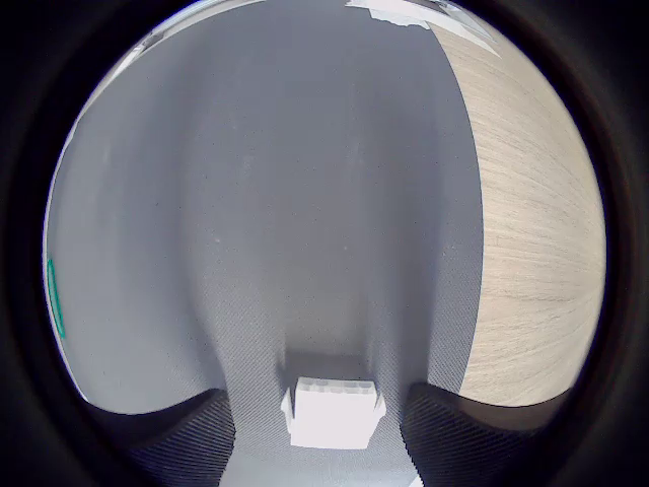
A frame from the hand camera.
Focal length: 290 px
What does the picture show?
A fisheye view of a small white block-like part between two dark ribbed gripper fingers, over a grey surface with a pale wood-grain area to the right.

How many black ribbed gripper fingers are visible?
Two fingers

From this vantage point, how far off is the terminal at pixel x=335, y=411? Give it in centimeters.
6.6

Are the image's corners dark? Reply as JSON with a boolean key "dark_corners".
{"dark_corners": true}

